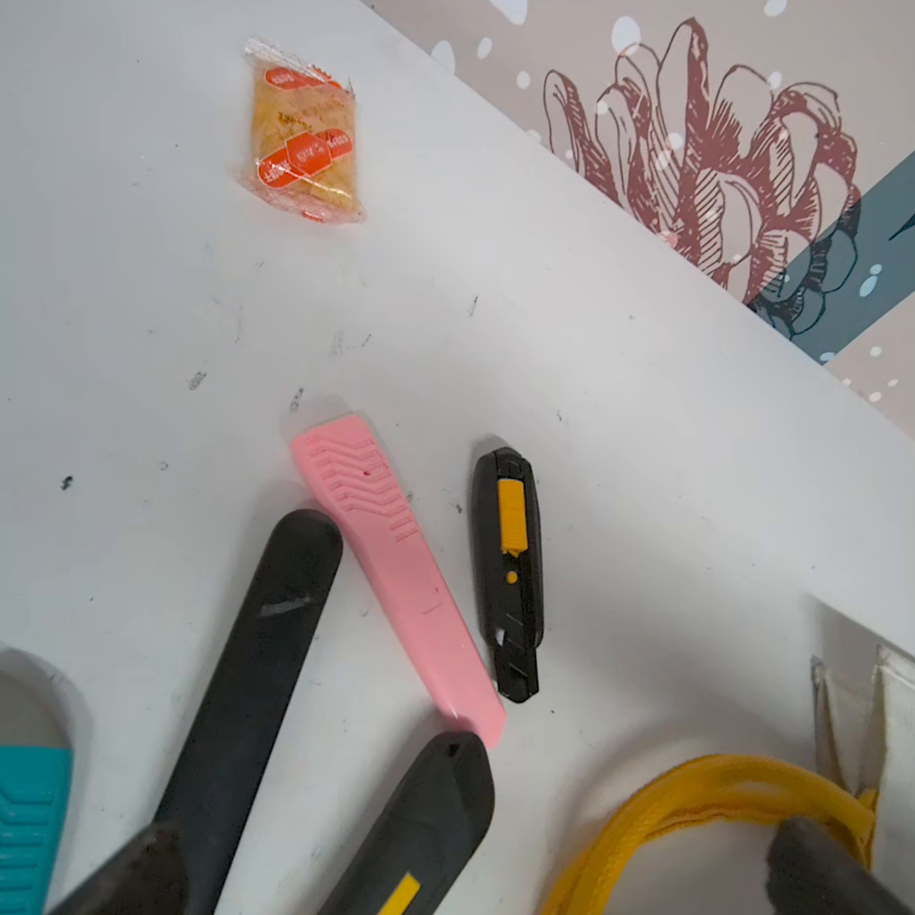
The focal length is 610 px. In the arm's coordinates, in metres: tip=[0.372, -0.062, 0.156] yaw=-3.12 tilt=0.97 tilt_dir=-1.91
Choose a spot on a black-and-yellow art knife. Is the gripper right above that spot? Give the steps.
Black-and-yellow art knife: pixel (397, 874)
Spot straight below the gripper: (281, 813)
Offset right in the image ≈ 0.036 m
Offset up in the image ≈ -0.018 m
Image right, in the arm's axes = (cos(yaw), sin(yaw)) = (cos(-3.12), sin(-3.12)) = (-1.000, -0.022)
Image up, in the arm's axes = (-sin(yaw), cos(yaw)) = (0.022, -1.000)
Move = offset right × image right + offset up × image up = 0.036 × (-1.000, -0.022) + (-0.018) × (0.022, -1.000) = (-0.036, 0.017) m
Target = tip + move = (0.372, -0.062) + (-0.036, 0.017) = (0.336, -0.045) m
Distance to move = √((-0.036)² + 0.017²) = 0.040 m
Lined up (within 0.02 m)? 0.040 ≥ 0.02, so no
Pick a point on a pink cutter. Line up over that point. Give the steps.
Pink cutter: pixel (397, 558)
Spot straight below the gripper: (281, 813)
Offset right in the image ≈ 0.034 m
Offset up in the image ≈ 0.088 m
Image right, in the arm's axes = (cos(yaw), sin(yaw)) = (cos(-3.12), sin(-3.12)) = (-1.000, -0.022)
Image up, in the arm's axes = (-sin(yaw), cos(yaw)) = (0.022, -1.000)
Move = offset right × image right + offset up × image up = 0.034 × (-1.000, -0.022) + 0.088 × (0.022, -1.000) = (-0.032, -0.089) m
Target = tip + move = (0.372, -0.062) + (-0.032, -0.089) = (0.340, -0.151) m
Distance to move = √((-0.032)² + (-0.089)²) = 0.095 m
Lined up to begin with (within 0.02 m)? 0.095 ≥ 0.02, so no
